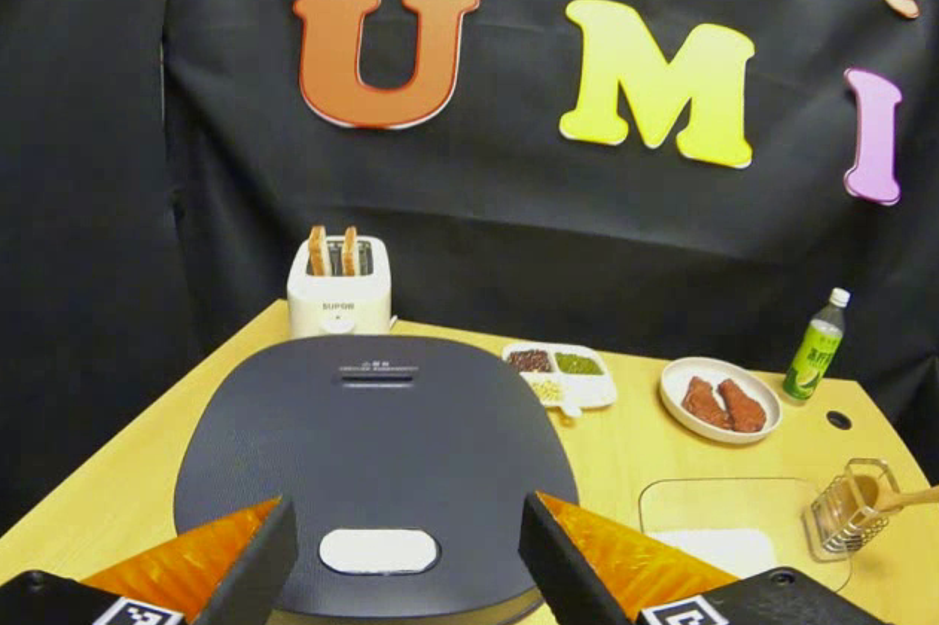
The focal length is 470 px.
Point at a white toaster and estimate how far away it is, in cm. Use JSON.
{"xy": [338, 289], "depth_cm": 52.2}
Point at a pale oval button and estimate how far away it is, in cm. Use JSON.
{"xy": [378, 551], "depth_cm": 16.0}
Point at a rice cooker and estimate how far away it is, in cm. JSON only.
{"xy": [377, 479], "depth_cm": 20.1}
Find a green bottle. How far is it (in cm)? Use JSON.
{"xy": [816, 326], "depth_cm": 52.3}
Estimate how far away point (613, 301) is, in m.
0.781
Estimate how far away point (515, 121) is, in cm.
70.1
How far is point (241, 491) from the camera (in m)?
0.184
